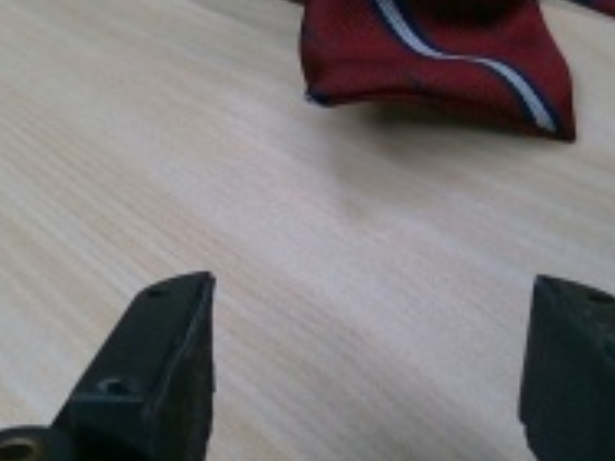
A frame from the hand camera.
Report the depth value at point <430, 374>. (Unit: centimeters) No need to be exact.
14 cm.
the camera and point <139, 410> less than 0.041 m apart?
No.
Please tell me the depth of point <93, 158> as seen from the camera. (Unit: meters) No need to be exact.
0.19 m.
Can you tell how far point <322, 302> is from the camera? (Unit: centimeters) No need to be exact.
15 cm.
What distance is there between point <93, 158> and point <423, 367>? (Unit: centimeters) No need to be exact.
10 cm.
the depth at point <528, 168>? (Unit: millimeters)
160 mm.
